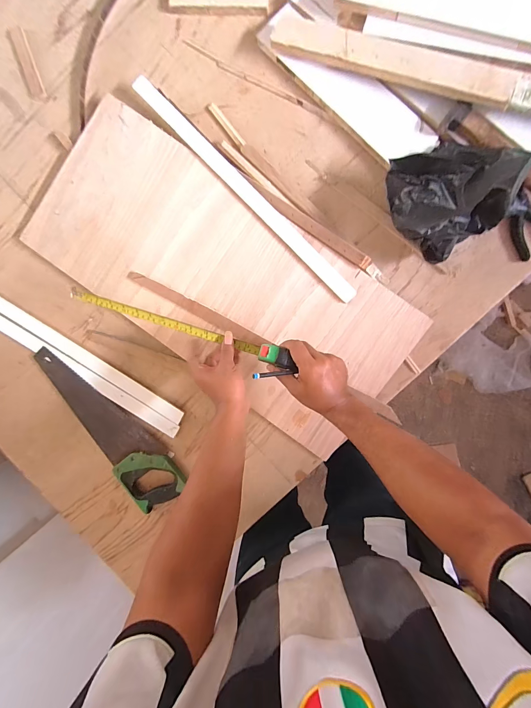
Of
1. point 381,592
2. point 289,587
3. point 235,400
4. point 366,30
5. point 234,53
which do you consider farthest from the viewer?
point 234,53

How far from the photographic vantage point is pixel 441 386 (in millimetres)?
1358

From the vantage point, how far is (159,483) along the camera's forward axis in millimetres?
667

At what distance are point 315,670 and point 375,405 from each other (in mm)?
451

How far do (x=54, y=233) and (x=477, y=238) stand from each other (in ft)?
2.82

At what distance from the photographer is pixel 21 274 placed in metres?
0.69

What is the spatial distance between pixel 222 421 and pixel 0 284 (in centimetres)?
63.7

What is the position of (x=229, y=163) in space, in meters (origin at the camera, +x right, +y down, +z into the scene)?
(-0.072, -0.381, 0.614)

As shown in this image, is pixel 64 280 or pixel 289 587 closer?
pixel 289 587

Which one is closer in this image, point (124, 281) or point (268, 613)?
point (268, 613)

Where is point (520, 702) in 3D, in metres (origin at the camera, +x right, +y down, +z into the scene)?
(0.144, 0.196, 0.173)

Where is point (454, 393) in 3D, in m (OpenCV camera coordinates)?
(0.830, 0.172, 1.349)

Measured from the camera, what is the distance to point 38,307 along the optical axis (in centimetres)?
68.6

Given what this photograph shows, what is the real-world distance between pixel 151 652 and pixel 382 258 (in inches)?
26.19

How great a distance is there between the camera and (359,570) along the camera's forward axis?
32.2 cm

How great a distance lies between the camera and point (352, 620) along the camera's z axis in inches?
10.67

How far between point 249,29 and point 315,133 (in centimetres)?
25.1

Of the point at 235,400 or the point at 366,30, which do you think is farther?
the point at 366,30

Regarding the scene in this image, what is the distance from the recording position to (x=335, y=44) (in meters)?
0.57

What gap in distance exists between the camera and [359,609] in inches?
11.13

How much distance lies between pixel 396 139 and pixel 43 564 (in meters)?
1.54

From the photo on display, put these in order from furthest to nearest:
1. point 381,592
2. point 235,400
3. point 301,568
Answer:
point 235,400 > point 301,568 > point 381,592

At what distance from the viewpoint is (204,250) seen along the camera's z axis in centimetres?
62.6
